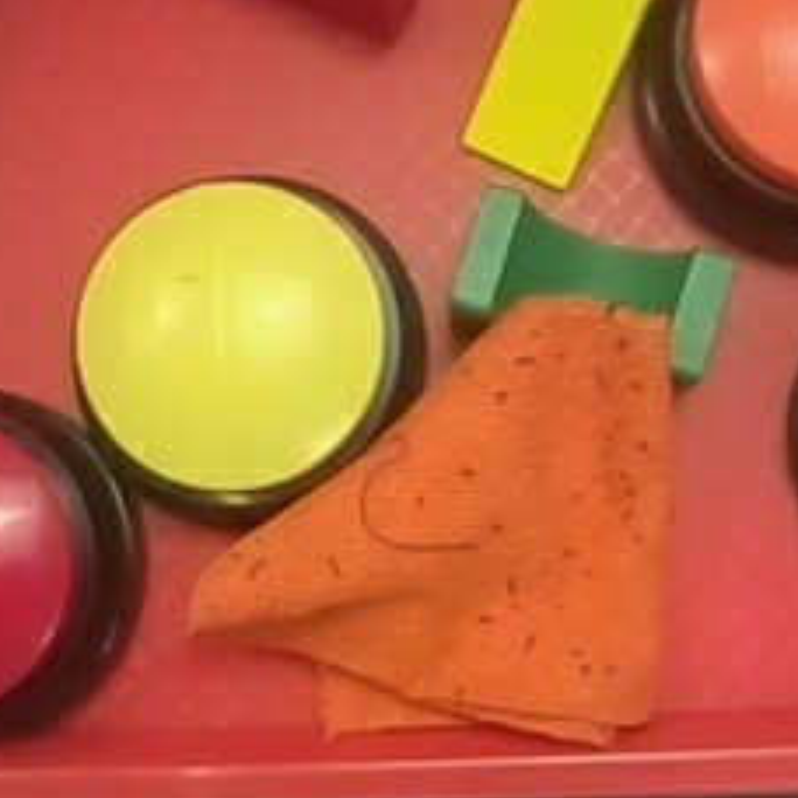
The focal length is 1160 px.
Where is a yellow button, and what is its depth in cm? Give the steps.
Position in the image: (239, 337)
Edge pixels: (116, 452), (365, 226)
Apparent size = sqrt((365 - 116)^2 + (452 - 226)^2) = 336 px
Real size ≈ 7.6 cm
Depth = focal length * real size / apparent size = 1160 * 7.6 / 336 = 26.2 cm
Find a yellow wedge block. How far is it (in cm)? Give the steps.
Position in the image: (568, 47)
Edge pixels: (508, 26), (617, 73)
Apparent size = sqrt((617 - 508)^2 + (73 - 26)^2) = 119 px
Real size ≈ 2.9 cm
Depth = focal length * real size / apparent size = 1160 * 2.9 / 119 = 28.3 cm
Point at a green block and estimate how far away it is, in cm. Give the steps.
Position in the image: (589, 267)
Edge pixels: (468, 251), (719, 328)
Apparent size = sqrt((719 - 468)^2 + (328 - 251)^2) = 263 px
Real size ≈ 5.9 cm
Depth = focal length * real size / apparent size = 1160 * 5.9 / 263 = 26.0 cm
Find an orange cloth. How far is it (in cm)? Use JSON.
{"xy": [484, 537], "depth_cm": 26.6}
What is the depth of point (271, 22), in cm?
29.3
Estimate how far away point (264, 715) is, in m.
0.29
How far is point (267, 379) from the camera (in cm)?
25.8
